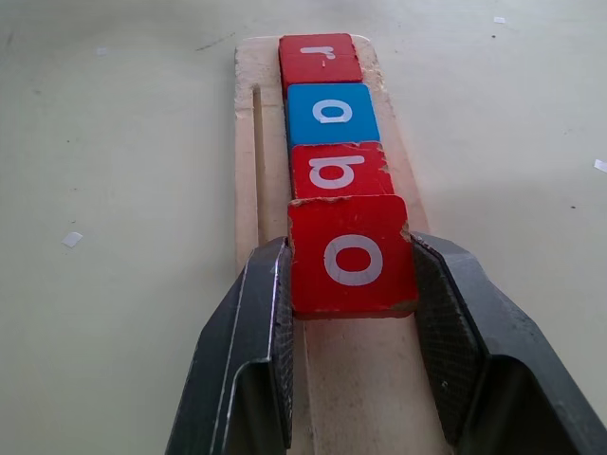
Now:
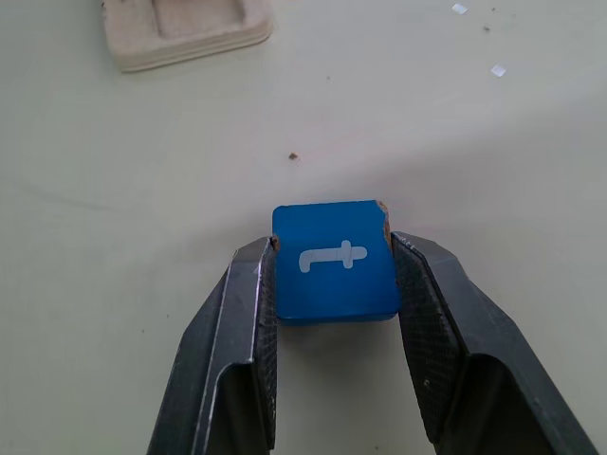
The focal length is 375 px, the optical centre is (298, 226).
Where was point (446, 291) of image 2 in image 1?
on the gripper
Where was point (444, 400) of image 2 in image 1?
on the gripper
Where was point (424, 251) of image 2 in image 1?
on the gripper
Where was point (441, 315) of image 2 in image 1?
on the gripper
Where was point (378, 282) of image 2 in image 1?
moved
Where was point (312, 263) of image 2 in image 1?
moved
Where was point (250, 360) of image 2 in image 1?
on the gripper
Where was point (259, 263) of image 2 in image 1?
on the gripper
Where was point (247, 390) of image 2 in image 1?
on the gripper
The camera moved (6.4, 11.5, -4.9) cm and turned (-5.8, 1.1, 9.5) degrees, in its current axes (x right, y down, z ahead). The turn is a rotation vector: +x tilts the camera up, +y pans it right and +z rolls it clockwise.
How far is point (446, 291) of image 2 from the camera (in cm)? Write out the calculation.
Same point in image 1: it moves with the camera, so can't triangulate
Depth: about 6.8 cm
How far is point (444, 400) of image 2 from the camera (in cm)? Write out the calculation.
Same point in image 1: it moves with the camera, so can't triangulate
Depth: about 6.4 cm
